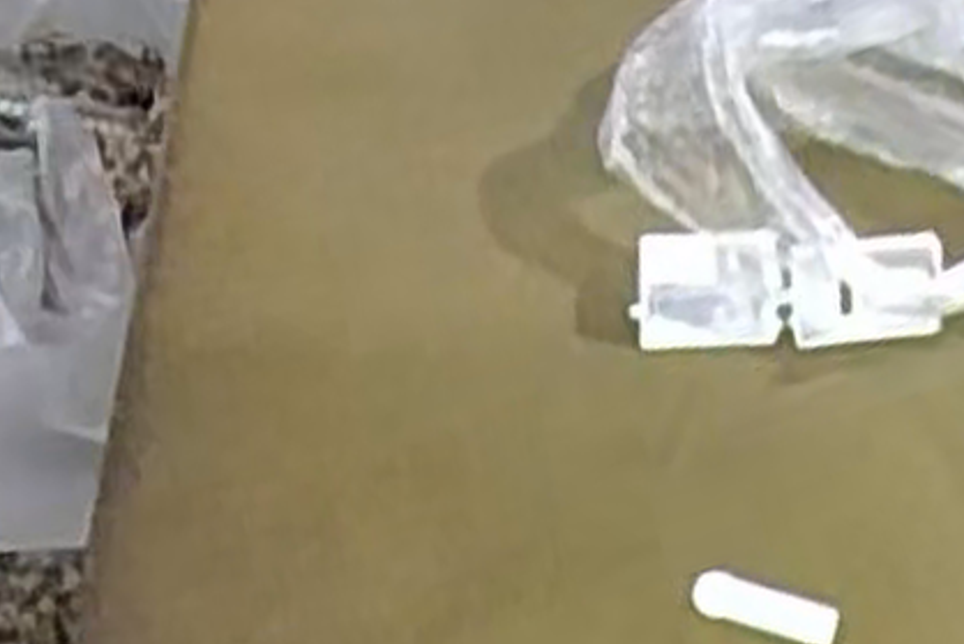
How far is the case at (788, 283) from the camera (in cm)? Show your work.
Endpoints: (635, 293), (943, 287)
Actual span ~ 5.5 cm
Span in pixels = sqrt((943 - 635)**2 + (293 - 287)**2) = 308 px
Focal length ~ 1790 px
Distance = focal length * actual span / span in pixels = 1790 * 5.5 / 308 = 32.0 cm
